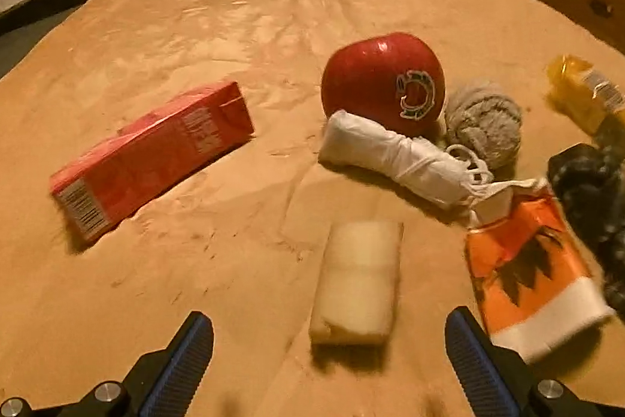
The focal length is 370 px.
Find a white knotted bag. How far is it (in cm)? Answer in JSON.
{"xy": [393, 158], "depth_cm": 19.3}
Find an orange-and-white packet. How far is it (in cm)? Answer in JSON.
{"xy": [531, 272], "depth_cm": 13.8}
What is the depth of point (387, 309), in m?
0.141
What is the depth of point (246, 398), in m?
0.133
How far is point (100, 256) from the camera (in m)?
0.174
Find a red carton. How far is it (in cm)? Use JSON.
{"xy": [152, 158], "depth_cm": 19.5}
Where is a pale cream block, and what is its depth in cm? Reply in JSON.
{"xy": [360, 283], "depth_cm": 14.3}
